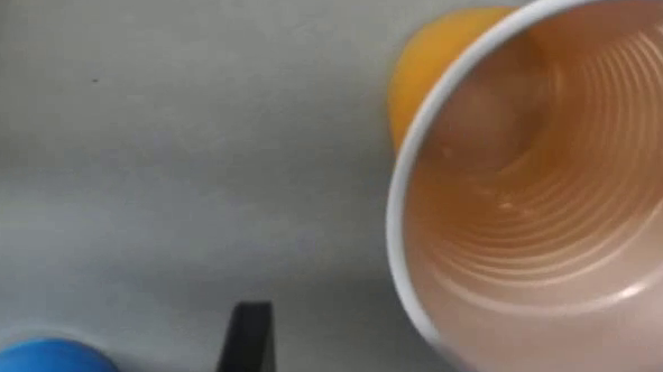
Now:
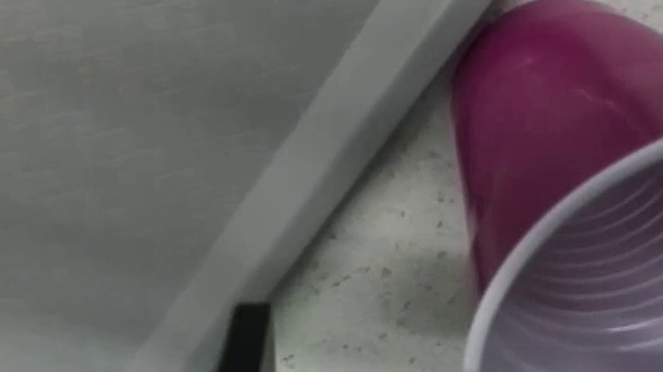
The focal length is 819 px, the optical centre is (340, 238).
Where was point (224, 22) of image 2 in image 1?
out of view
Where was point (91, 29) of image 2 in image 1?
out of view
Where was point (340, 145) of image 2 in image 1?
out of view
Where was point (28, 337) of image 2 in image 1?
out of view
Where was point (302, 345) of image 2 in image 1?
out of view
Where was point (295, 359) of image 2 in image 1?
out of view
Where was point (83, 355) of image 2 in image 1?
out of view
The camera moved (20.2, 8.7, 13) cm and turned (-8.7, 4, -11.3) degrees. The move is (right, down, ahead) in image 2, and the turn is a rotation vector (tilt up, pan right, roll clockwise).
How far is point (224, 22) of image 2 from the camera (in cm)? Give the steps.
Same point in image 1: out of view, so can't triangulate
Estimated depth ≈ 22.2 cm
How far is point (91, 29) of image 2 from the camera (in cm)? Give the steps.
Same point in image 1: out of view, so can't triangulate
Estimated depth ≈ 22.1 cm
